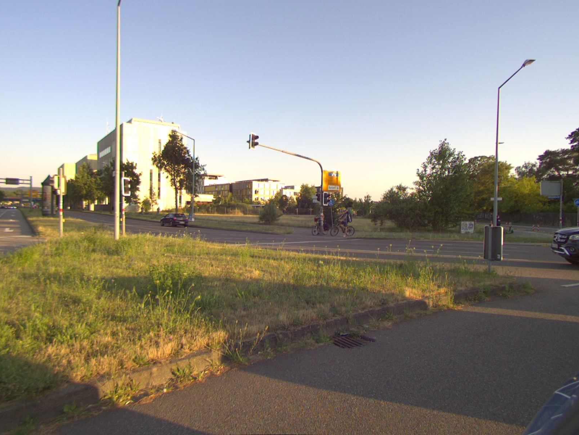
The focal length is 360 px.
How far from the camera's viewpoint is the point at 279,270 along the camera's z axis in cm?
784

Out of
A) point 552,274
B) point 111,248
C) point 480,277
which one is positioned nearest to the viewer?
point 480,277

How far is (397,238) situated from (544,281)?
14587 mm

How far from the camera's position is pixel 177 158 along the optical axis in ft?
145

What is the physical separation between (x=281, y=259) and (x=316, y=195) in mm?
17876

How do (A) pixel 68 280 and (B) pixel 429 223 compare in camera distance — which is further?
(B) pixel 429 223

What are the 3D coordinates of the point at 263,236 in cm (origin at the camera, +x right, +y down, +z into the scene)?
(-165, 118, 2305)

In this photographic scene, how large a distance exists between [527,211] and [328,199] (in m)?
52.9

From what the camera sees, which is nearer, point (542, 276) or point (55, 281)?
point (55, 281)

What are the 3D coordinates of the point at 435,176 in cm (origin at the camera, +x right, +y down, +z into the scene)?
(1226, -331, 3052)

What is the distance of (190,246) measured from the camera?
474 inches

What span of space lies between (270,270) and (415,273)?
120 inches

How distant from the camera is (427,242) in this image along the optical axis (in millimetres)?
20014

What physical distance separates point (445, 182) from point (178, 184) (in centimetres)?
3043

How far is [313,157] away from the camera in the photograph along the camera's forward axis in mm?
25701

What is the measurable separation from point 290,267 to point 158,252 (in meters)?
3.76

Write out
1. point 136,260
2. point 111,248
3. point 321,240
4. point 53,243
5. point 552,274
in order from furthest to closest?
point 321,240
point 53,243
point 111,248
point 552,274
point 136,260

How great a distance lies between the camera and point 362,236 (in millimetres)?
24126

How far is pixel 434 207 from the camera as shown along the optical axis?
31.2 m

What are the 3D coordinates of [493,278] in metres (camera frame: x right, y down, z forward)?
(4.14, 1.19, 7.44)

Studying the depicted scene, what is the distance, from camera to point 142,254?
9.80 metres

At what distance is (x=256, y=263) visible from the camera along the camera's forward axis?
28.4 feet

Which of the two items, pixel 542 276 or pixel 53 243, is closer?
pixel 542 276
